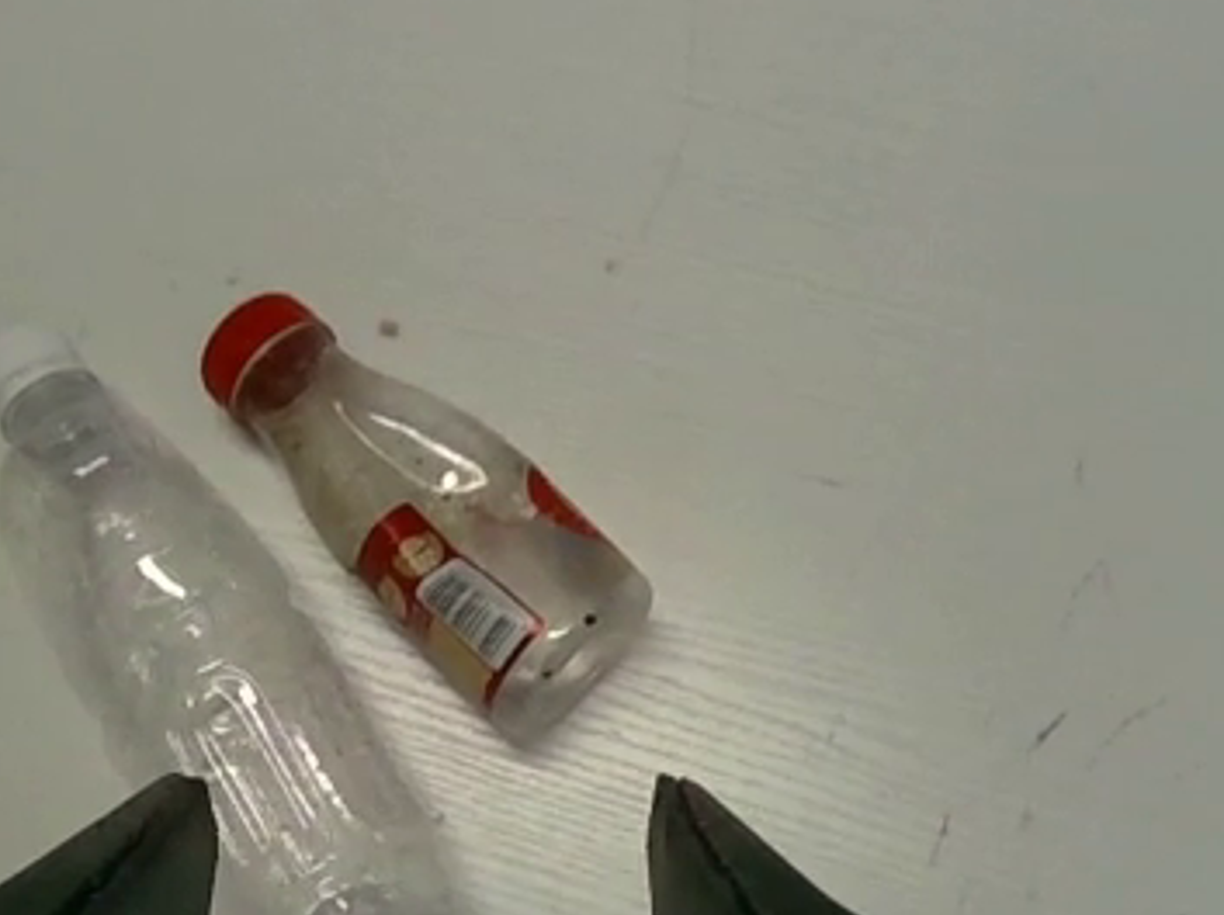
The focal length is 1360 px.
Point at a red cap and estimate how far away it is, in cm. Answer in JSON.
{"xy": [265, 317], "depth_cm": 39.9}
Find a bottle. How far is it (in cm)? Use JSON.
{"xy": [175, 622], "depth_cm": 37.8}
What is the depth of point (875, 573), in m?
0.401
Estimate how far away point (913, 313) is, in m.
0.418
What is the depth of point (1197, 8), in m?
0.430
